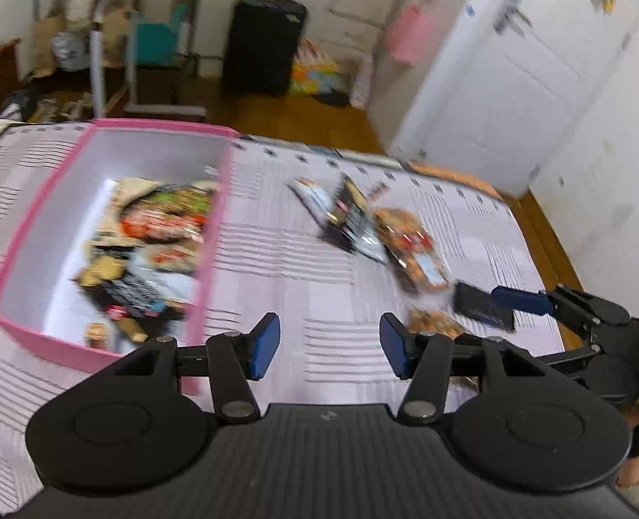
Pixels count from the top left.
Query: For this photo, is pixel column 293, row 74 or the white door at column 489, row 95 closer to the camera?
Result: the white door at column 489, row 95
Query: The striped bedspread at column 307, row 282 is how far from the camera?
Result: 37.4 centimeters
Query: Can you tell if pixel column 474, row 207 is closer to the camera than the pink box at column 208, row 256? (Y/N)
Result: N
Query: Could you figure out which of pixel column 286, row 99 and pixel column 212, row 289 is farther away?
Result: pixel column 286, row 99
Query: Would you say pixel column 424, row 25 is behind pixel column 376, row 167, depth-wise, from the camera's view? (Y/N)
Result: Y
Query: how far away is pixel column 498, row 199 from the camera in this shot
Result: 64.2 centimeters
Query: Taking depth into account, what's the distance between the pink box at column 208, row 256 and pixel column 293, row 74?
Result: 156.9 centimeters
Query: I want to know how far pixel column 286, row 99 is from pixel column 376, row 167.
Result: 119.6 centimeters
